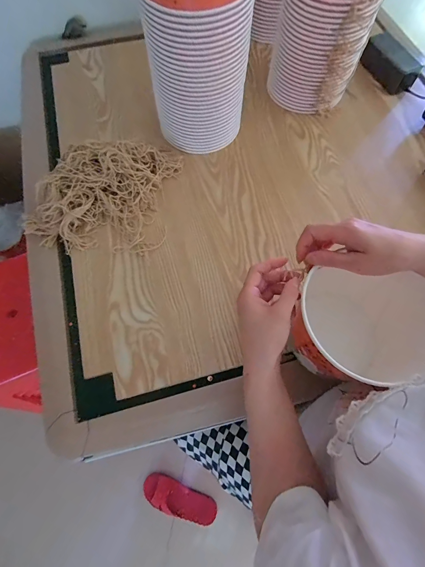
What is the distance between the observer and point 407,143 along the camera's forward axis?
23.51 inches

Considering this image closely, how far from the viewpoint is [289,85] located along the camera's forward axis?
22.94 inches

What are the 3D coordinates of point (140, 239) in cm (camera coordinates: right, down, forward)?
(-12.5, -7.6, 50.8)

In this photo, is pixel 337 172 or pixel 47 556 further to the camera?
pixel 47 556

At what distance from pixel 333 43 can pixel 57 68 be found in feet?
1.96

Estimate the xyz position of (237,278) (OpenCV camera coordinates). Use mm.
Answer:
(41, -8, 486)

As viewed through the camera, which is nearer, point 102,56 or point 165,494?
point 102,56

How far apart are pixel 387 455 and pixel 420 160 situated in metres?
0.58

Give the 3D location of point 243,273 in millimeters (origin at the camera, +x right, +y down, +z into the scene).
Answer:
(52, -16, 489)

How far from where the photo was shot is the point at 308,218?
527 millimetres

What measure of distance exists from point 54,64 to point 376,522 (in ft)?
3.17

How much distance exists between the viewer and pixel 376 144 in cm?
59.8

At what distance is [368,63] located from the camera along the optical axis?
2.120 feet

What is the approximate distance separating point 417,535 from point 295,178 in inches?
20.79

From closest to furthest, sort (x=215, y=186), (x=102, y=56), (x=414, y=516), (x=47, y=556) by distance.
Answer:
(x=414, y=516)
(x=215, y=186)
(x=102, y=56)
(x=47, y=556)

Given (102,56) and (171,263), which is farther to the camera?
(102,56)

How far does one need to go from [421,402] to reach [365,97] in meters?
0.67

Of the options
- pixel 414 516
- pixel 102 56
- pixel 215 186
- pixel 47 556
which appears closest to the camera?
pixel 414 516

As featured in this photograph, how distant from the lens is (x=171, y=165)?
559 mm

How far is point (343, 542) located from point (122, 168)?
542mm

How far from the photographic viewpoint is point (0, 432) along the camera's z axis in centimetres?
120.7

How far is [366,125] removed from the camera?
24.84 inches

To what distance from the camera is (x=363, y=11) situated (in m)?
0.46
